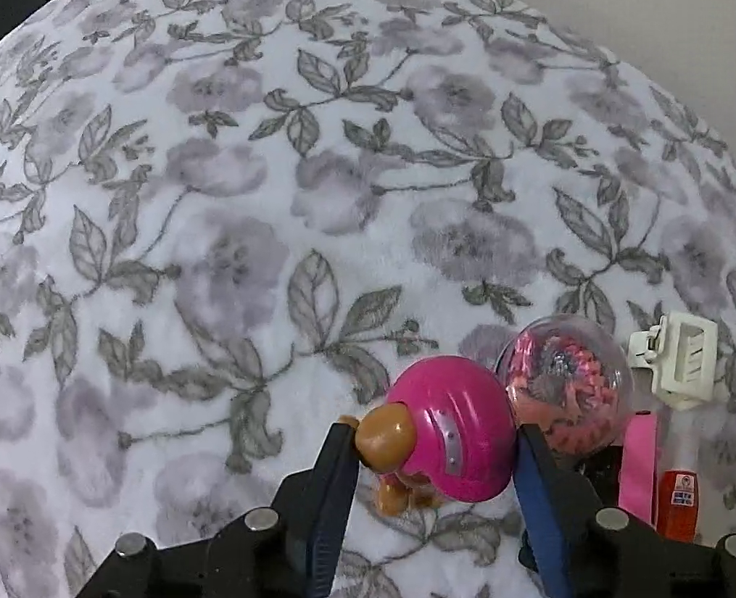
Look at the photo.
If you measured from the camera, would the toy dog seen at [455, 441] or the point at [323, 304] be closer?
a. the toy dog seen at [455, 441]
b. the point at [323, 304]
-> a.
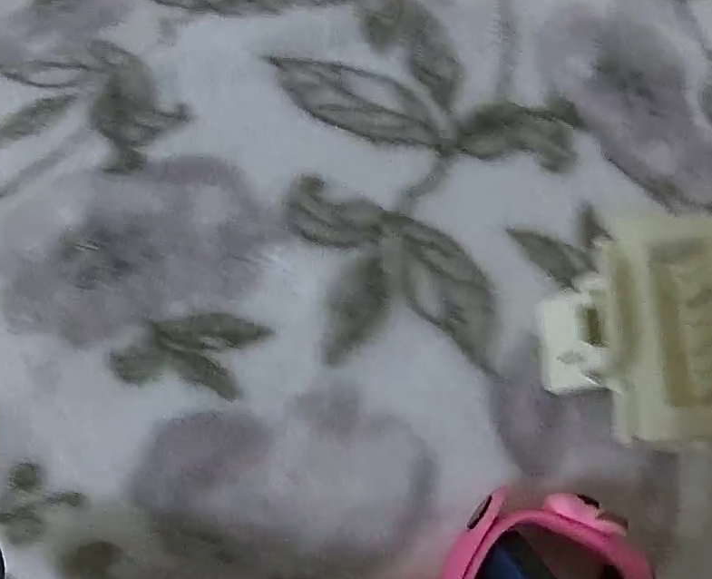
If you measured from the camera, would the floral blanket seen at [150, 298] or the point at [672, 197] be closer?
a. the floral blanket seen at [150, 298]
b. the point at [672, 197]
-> a.
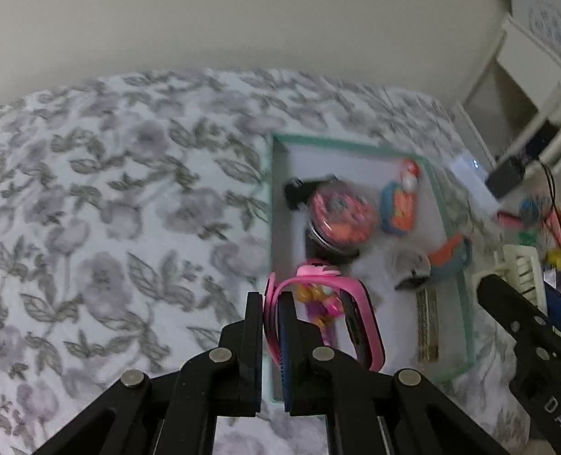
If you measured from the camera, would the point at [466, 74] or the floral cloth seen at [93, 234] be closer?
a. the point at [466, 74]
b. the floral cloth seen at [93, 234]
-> b.
